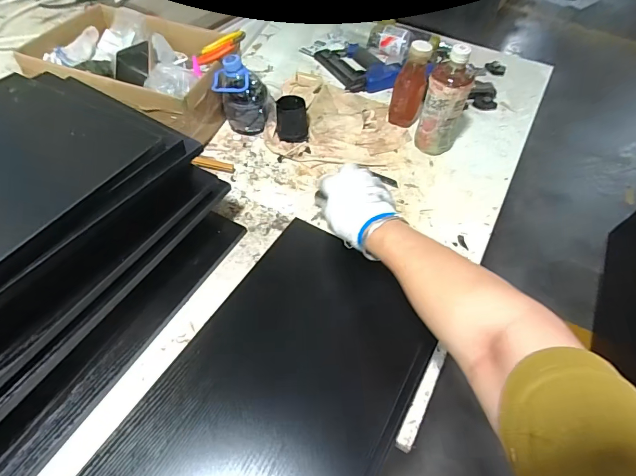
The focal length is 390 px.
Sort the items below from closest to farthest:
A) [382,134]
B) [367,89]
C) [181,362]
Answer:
[181,362]
[382,134]
[367,89]

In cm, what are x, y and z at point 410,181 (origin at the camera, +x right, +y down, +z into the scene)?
(17.3, -10.7, 72.8)

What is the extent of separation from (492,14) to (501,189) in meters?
0.63

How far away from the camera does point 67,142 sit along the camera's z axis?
0.51 m

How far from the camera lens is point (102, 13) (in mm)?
827

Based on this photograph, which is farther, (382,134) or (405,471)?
(405,471)

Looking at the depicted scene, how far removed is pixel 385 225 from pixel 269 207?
0.937 ft

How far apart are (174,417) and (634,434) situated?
1.284 feet

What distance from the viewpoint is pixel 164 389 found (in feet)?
1.38

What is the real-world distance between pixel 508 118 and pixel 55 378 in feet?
3.10

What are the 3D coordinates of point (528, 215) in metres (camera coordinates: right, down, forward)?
(0.998, -0.105, 1.849)

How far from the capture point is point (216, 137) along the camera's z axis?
77.3 centimetres

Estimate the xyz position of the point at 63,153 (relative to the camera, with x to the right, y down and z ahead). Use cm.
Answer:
(-33.3, -11.1, 50.9)

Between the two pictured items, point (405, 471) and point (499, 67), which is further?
point (405, 471)

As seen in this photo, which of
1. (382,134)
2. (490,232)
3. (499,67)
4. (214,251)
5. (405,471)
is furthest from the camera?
(405,471)

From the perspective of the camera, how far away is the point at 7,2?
1.01 meters

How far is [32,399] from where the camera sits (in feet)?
1.36

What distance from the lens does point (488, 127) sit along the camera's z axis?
852 millimetres

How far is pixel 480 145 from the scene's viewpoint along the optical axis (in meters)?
0.81

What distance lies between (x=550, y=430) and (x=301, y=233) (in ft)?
1.34

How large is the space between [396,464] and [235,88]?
117.6cm

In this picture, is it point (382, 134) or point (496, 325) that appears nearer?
point (496, 325)

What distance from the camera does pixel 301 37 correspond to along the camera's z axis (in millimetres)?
1039
